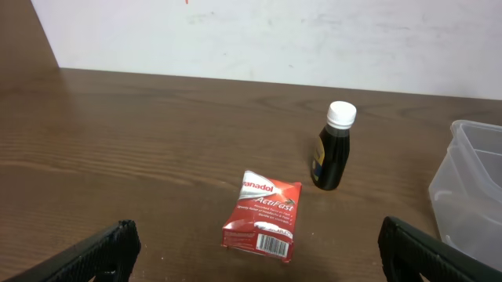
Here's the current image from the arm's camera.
Which way should the gripper move sideways to get away from the bottle, left or right?

left

Assuming the red Panadol packet stays put, should the bottle be carried down or up in the picture to reach it?

down

